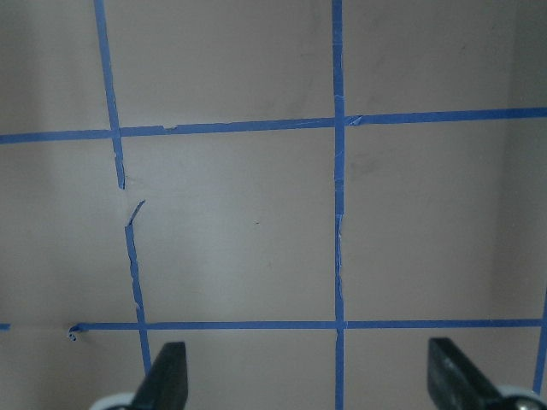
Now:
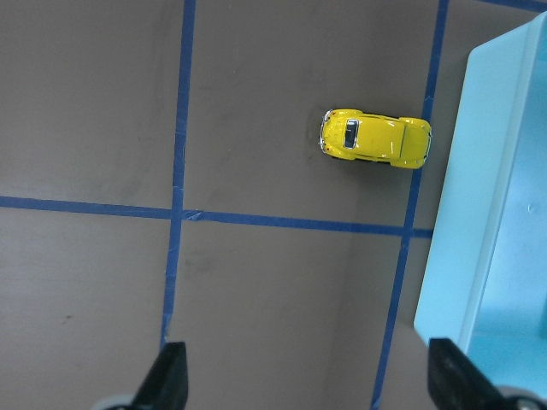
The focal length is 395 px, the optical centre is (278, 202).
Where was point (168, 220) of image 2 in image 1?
[333, 128]
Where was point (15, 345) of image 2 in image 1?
[218, 250]
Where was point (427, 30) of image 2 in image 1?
out of view
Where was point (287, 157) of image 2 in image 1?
[439, 51]
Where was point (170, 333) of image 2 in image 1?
[343, 232]
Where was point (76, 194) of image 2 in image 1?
[254, 114]
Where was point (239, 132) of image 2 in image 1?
[391, 34]
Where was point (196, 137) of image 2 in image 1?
[351, 46]
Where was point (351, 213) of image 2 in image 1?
[509, 99]
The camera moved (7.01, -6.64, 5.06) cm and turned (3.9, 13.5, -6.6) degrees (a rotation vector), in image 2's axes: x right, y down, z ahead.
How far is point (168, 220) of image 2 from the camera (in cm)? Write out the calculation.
In image 1: (333, 128)
Lens distortion: small
Without the rotation = (333, 128) rotated by (-3.9, -13.5, 6.6) degrees = (246, 157)
Shift in x = 246 - 168 = 78 px
Pixels from centre = 246 - 278 = -32 px
Depth = (focal length * move right - pixels from centre * move ahead) / shift = (395 * 7.01 - (-32) * 5.06) / 78 = (2768.95 - (-161.92)) / 78 = 2930.87 / 78 = 37.6 cm
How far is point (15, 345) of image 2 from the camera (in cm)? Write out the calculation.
In image 1: (218, 250)
Lens distortion: small
Without the rotation = (218, 250) rotated by (-3.9, -13.5, 6.6) degrees = (109, 268)
Shift in x = 109 - 15 = 94 px
Pixels from centre = 109 - 278 = -169 px
Depth = (focal length * move right - pixels from centre * move ahead) / shift = (395 * 7.01 - (-169) * 5.06) / 94 = (2768.95 - (-855.14)) / 94 = 3624.09 / 94 = 38.6 cm
